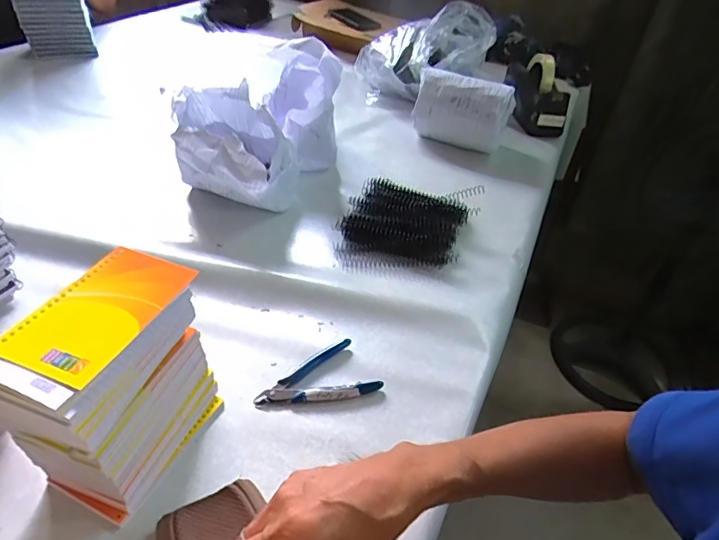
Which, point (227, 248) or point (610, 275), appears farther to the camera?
point (610, 275)

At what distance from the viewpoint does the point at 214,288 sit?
58.2cm

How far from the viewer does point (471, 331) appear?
57.1 centimetres

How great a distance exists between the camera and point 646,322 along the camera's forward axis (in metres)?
1.66

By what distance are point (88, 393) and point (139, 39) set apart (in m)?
1.48

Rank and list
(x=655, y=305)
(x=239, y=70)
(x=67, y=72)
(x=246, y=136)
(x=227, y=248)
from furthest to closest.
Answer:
(x=655, y=305) → (x=239, y=70) → (x=67, y=72) → (x=246, y=136) → (x=227, y=248)

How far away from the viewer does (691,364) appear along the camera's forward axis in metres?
1.71

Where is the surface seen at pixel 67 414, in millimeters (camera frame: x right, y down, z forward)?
(-181, 89, 296)

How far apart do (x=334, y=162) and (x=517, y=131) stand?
18.33 inches

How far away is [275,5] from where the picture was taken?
1.58 metres

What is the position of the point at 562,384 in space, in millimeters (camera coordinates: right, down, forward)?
(686, 389, 1618)

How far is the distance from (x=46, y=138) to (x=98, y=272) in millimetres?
661

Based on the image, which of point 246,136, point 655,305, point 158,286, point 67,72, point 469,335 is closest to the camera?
point 158,286

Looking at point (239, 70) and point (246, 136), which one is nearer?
point (246, 136)

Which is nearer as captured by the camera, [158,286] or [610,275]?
[158,286]

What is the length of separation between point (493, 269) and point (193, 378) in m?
0.42

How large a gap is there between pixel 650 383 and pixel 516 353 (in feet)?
1.67

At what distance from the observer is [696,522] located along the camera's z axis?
30.7 cm

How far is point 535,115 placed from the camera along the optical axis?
1.01 meters

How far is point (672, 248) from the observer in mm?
1429

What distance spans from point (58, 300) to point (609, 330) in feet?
5.90

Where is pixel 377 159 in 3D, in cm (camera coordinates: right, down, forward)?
(3.6, -21.6, 93.2)

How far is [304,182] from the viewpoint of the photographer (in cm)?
78.3
